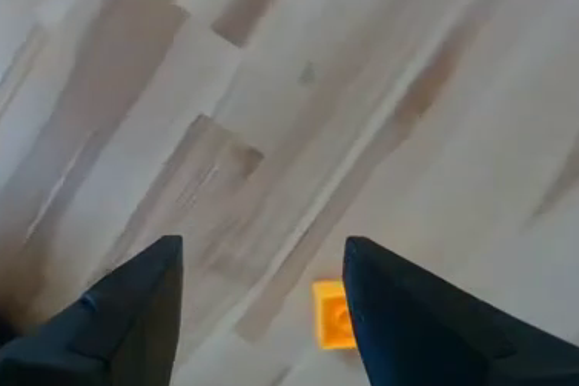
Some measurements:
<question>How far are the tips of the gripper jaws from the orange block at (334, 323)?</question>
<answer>7.3 in.</answer>
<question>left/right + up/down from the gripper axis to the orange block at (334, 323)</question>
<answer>1.9 in right; 4.6 in down.</answer>
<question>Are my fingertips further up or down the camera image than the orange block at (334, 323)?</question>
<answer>Up.</answer>
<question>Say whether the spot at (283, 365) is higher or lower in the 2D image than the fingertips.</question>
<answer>Lower.</answer>
